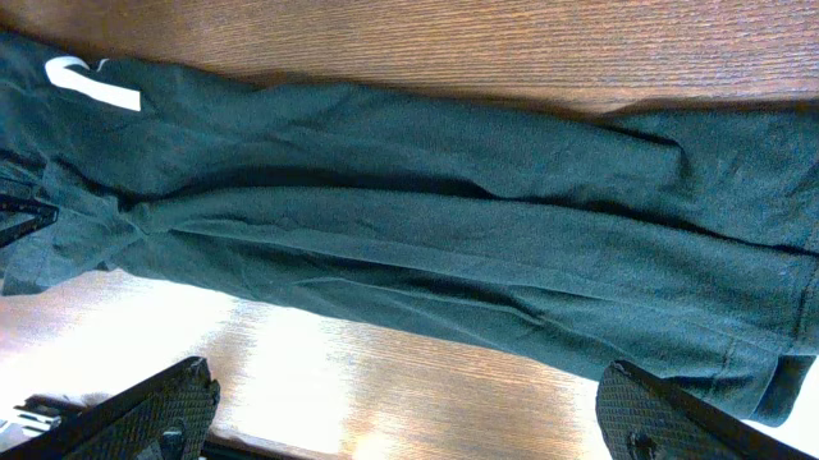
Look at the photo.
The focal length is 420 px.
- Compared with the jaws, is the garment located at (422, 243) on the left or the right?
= right
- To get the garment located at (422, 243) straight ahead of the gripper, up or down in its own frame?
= down
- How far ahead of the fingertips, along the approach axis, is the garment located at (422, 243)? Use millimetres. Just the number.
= 176
